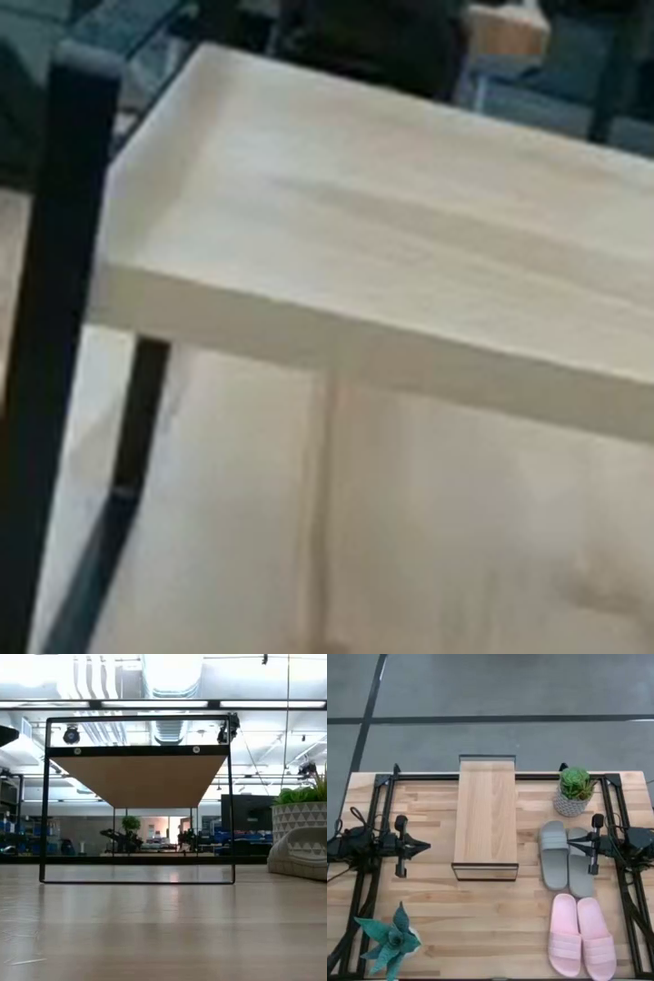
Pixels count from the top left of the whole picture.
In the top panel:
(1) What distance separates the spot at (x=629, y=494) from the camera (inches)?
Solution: It's 22.5 in away.
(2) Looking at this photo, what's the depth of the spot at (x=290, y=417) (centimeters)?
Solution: Around 57.2 cm.
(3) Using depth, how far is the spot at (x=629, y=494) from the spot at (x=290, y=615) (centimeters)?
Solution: It comes to 18.4 cm.
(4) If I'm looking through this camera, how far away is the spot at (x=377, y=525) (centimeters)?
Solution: Approximately 50.6 cm.
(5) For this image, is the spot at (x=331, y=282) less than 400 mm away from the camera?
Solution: Yes
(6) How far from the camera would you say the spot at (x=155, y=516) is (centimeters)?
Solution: Maybe 48.3 cm.
